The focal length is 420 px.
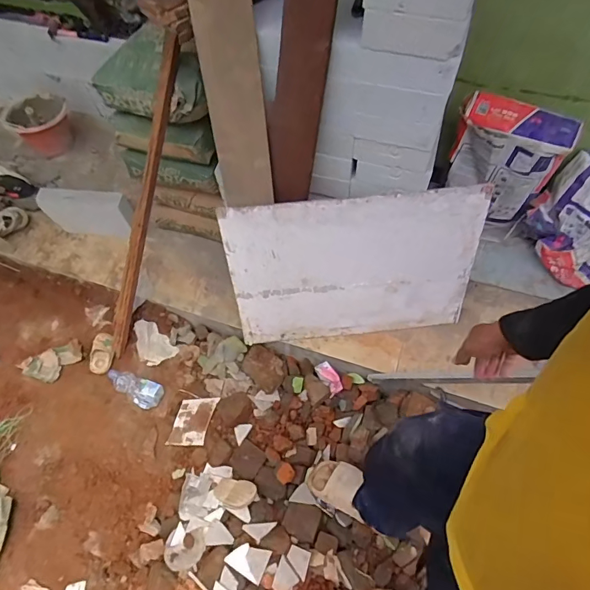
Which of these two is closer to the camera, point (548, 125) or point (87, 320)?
point (548, 125)

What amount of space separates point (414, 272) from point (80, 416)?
1.262 meters

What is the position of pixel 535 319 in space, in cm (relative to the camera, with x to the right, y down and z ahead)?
(34.0, 3.5, 58.8)

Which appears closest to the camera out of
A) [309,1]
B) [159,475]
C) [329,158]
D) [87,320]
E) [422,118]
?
[309,1]

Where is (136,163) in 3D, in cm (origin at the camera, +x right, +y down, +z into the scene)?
(-56.9, -47.2, 149.0)

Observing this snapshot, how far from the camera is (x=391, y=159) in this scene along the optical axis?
113.6 cm

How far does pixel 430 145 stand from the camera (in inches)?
41.86

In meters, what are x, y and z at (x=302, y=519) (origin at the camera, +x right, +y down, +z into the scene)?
(0.023, 0.690, 1.275)

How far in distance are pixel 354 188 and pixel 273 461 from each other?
92.3cm

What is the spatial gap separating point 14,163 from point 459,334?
2.173m

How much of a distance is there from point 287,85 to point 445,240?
0.675m

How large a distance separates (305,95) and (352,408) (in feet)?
3.365

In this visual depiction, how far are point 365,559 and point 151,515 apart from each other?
662mm

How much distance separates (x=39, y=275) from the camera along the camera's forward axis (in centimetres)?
175.8

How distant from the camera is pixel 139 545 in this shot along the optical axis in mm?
1255

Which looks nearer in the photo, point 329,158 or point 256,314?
point 329,158

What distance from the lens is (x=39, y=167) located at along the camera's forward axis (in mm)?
2017

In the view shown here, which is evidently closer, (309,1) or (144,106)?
(309,1)

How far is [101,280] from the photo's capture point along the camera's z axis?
1.767 metres

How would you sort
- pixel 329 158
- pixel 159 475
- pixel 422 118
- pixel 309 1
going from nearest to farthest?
1. pixel 309 1
2. pixel 422 118
3. pixel 329 158
4. pixel 159 475

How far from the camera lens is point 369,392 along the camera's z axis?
1517mm

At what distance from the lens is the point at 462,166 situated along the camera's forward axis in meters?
1.641

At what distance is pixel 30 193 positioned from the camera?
1.931 metres
